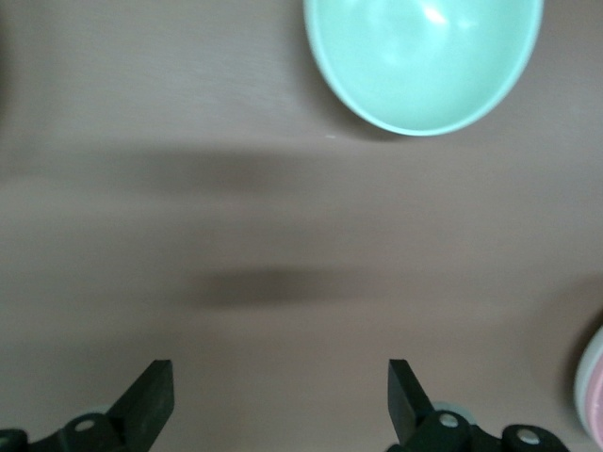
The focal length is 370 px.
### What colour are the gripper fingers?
The gripper fingers are black.

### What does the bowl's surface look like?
It looks smooth and glossy, with a bright spot of reflected light.

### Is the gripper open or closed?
It is open.

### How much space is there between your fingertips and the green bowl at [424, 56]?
0.211 m

